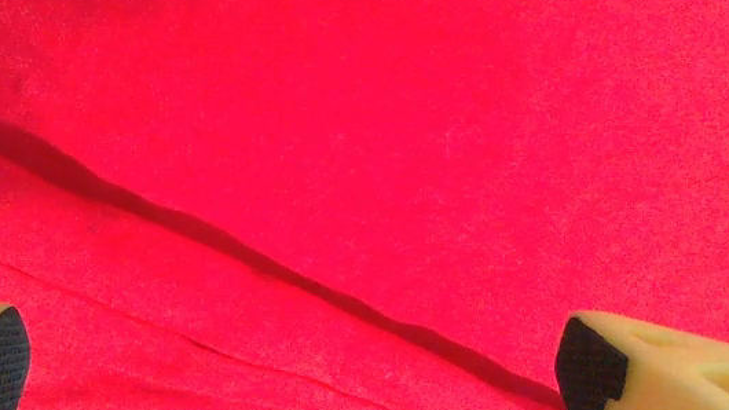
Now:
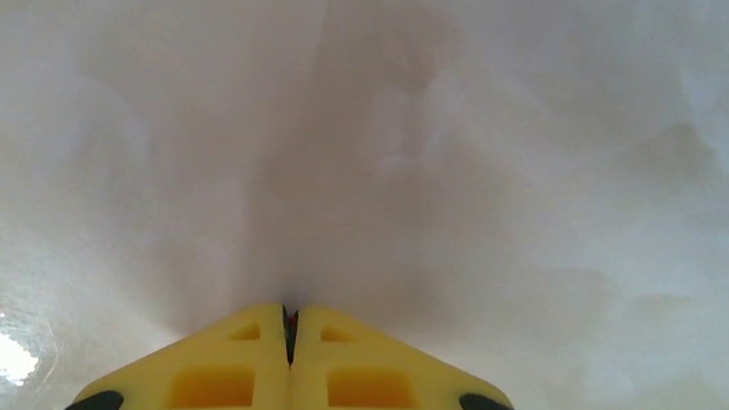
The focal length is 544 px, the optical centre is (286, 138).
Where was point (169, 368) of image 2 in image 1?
on the gripper
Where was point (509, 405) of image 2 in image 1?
on the gripper
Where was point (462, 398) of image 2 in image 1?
on the gripper
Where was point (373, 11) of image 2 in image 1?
out of view
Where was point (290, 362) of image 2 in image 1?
on the gripper
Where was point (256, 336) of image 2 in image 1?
on the gripper
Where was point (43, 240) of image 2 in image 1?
out of view
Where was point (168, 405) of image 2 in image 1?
on the gripper
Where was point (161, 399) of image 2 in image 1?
on the gripper
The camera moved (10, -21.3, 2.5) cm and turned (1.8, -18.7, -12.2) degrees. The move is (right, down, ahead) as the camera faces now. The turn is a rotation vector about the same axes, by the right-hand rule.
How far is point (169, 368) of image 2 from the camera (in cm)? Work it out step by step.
In image 1: it moves with the camera, so can't triangulate
Depth ≈ 7.0 cm
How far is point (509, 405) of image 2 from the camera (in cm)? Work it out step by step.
In image 1: it moves with the camera, so can't triangulate
Depth ≈ 6.2 cm
